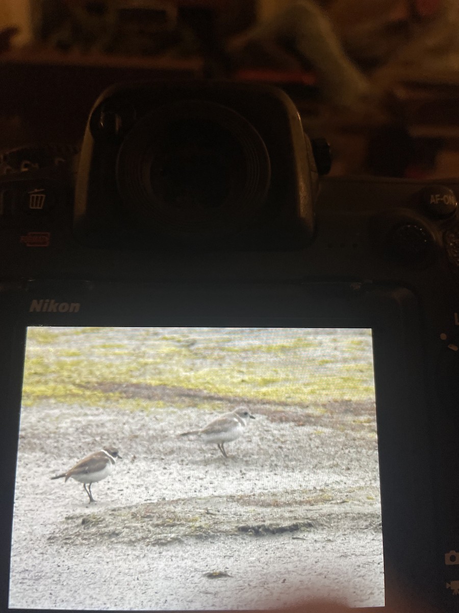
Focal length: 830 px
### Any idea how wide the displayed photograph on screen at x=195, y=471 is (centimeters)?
Approximately 6.6 centimeters.

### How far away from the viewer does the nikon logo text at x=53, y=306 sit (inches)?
Somewhere near 6.3 inches.

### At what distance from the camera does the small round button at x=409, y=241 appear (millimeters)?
About 162 millimeters from the camera.

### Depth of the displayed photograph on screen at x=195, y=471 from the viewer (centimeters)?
15.2 centimeters or so.

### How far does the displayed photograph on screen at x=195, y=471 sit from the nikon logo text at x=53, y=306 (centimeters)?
roughly 4.1 centimeters

